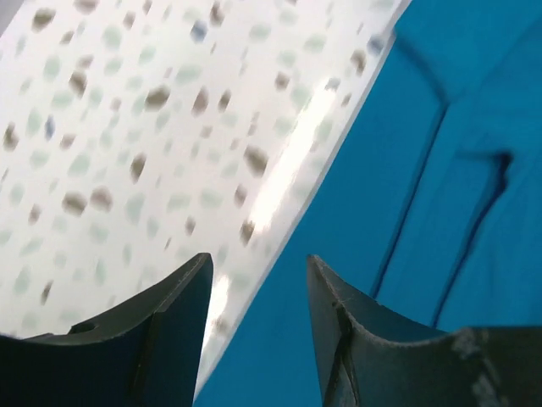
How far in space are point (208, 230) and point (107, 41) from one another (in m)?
0.189

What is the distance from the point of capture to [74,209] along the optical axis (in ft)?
0.896

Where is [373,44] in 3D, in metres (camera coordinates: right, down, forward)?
(0.086, -0.143, 0.291)

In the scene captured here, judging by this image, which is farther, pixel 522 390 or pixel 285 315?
pixel 285 315

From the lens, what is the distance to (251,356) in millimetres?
262

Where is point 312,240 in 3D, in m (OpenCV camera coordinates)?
(0.030, 0.028, 0.271)

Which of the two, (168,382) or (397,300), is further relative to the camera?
(397,300)

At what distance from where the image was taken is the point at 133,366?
64 millimetres

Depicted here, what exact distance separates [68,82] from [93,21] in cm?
6.0

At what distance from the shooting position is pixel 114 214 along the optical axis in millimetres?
273

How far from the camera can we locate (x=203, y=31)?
11.41 inches

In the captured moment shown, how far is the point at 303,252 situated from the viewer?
270mm

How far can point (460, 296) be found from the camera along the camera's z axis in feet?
0.878

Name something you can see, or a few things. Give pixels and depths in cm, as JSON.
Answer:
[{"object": "shirt", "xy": [423, 170], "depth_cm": 27.5}]

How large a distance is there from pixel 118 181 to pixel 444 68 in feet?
0.961

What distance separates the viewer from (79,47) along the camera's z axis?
287 mm

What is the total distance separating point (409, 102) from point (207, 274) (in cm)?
23.4
